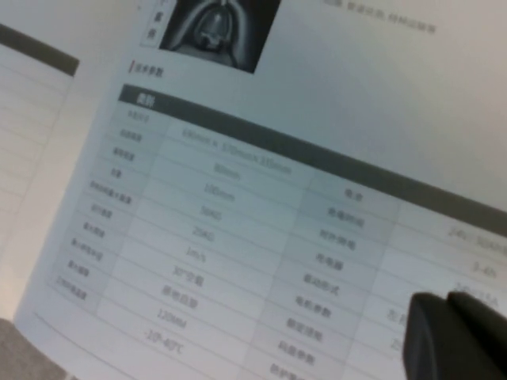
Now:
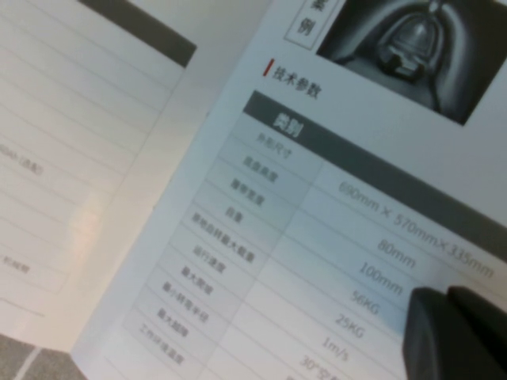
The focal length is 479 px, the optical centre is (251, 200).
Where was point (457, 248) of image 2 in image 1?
[264, 158]
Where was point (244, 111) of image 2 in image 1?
[118, 100]
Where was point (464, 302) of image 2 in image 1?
on the gripper
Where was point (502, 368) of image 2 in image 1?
on the gripper
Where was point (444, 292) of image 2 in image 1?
moved
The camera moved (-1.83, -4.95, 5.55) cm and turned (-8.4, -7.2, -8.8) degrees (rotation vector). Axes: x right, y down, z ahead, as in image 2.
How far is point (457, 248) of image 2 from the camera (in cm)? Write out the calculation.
In image 1: (264, 158)
Lens distortion: small
Corrected for the turn = (264, 158) rotated by (8.4, 7.2, 8.8) degrees = (338, 92)
Parallax in y = 92 − 248 = -156 px
Pixels from centre = 92 − 200 = -108 px
Depth = (focal length × move down − pixels from centre × move ahead) ÷ parallax = (479 × (-4.95) − (-108) × 5.55) ÷ (-156) = (-2371.05 − (-599.4)) ÷ (-156) = -1771.65 ÷ (-156) = 11.4 cm
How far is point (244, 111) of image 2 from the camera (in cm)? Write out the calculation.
In image 1: (118, 100)
Lens distortion: small
Corrected for the turn = (118, 100) rotated by (8.4, 7.2, 8.8) degrees = (199, 12)
Parallax in y = 12 − 111 = -99 px
Pixels from centre = 12 − 200 = -188 px
Depth = (focal length × move down − pixels from centre × move ahead) ÷ parallax = (479 × (-4.95) − (-188) × 5.55) ÷ (-99) = (-2371.05 − (-1043.4)) ÷ (-99) = -1327.65 ÷ (-99) = 13.4 cm
